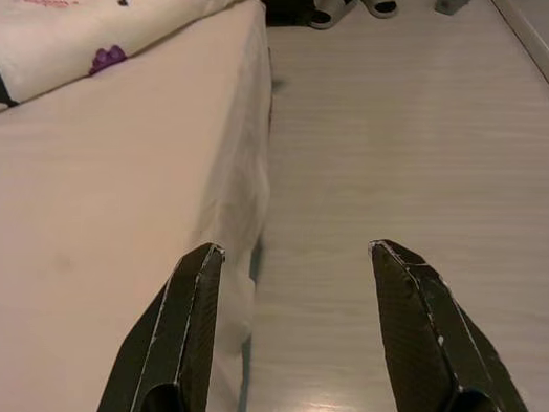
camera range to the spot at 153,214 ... 52.5 cm
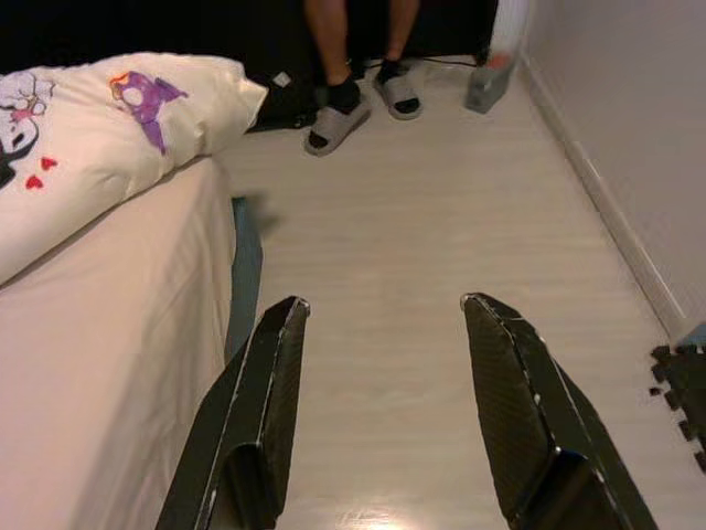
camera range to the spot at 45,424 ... 45.9 cm
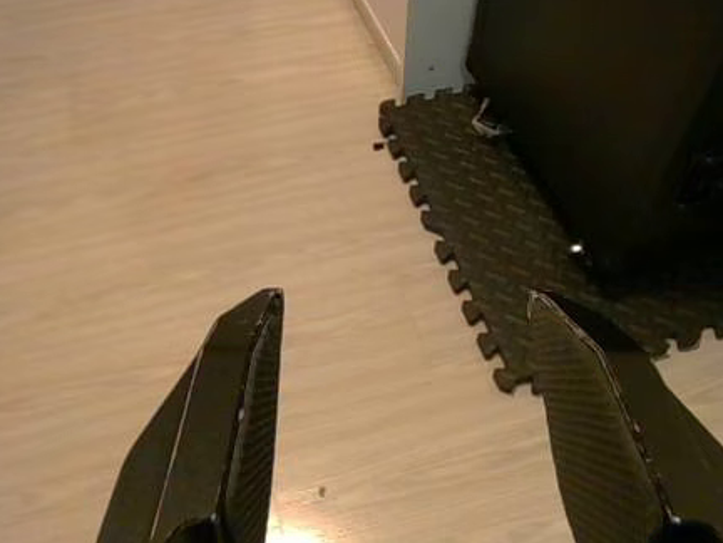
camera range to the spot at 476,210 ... 104.9 cm
